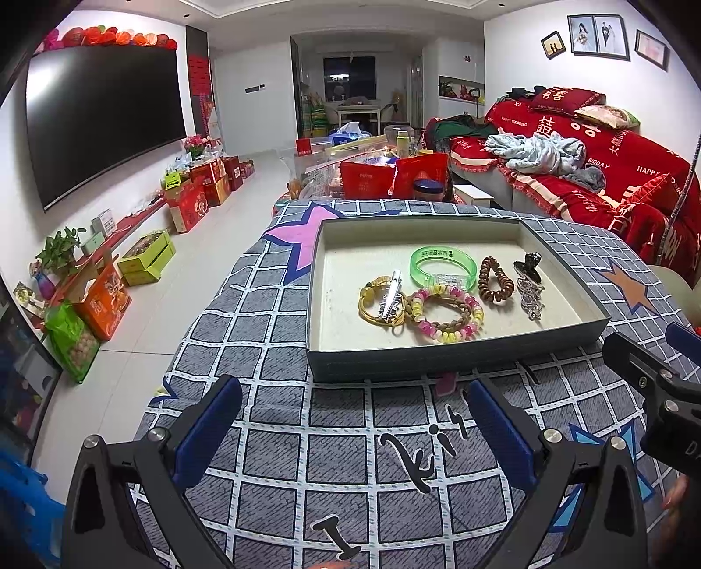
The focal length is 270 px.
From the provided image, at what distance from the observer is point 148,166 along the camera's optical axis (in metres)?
1.672

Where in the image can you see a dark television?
(105,118)

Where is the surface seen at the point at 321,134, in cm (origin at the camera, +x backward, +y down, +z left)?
(-469.7, -333.3, 64.1)

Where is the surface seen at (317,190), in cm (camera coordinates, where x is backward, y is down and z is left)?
(-80.3, -34.8, 11.3)

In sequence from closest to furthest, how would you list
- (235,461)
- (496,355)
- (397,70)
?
(235,461) → (496,355) → (397,70)

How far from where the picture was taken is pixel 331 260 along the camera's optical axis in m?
0.319

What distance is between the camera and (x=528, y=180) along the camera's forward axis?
3.820ft

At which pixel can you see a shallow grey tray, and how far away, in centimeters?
(456, 359), 18.4 centimeters

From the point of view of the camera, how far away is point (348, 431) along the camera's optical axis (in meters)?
0.163

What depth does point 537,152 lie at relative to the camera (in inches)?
43.15

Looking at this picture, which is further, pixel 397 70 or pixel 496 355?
pixel 397 70

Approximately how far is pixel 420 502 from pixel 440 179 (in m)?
0.876

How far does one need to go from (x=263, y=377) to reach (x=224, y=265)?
4.518 feet

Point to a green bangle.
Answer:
(444, 265)

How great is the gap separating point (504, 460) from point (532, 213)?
5.095ft

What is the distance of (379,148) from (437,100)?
13.227 ft

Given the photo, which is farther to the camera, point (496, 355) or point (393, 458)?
point (496, 355)

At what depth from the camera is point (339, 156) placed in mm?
1002

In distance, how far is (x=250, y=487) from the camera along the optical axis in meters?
0.132

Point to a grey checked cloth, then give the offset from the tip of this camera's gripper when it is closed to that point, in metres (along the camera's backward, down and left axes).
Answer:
(281,438), offset (-0.029, 0.058, 0.048)

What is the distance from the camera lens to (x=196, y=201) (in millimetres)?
1887

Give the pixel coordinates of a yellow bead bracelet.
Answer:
[379, 302]

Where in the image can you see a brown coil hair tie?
[495, 280]
